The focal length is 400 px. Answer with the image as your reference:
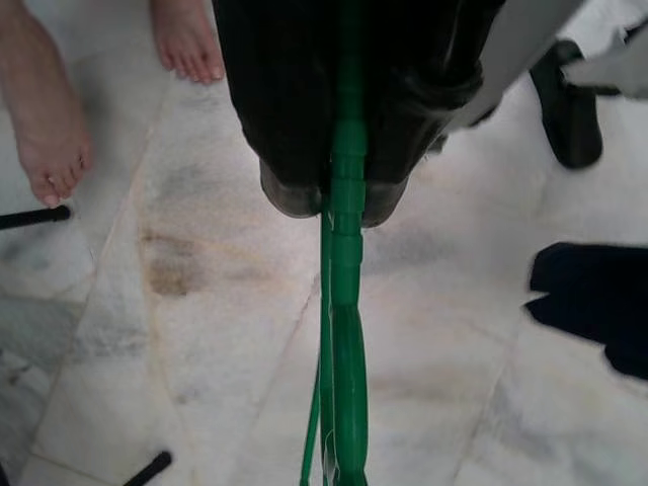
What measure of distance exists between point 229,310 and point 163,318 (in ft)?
0.340

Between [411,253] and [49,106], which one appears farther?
[411,253]

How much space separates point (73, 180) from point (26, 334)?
0.315 meters

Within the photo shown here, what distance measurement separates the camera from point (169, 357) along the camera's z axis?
0.617 metres

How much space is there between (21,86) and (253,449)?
1.814 ft

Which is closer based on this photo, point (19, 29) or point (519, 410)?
point (19, 29)

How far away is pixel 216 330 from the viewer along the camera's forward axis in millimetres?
612

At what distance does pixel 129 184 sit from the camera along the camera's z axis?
60.5 cm

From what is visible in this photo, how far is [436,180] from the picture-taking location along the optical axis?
23.29 inches

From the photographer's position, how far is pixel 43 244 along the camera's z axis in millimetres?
617

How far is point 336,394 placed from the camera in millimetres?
68

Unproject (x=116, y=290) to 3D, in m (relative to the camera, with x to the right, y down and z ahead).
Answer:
(-0.318, 0.061, 0.618)

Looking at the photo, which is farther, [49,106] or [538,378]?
[538,378]

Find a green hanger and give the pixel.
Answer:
[343,335]

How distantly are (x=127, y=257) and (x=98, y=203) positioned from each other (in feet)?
0.305

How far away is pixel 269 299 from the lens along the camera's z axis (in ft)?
1.990

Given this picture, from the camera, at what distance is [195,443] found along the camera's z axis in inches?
24.36

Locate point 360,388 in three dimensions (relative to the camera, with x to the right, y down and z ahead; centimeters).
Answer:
(0.6, 2.3, 6.8)
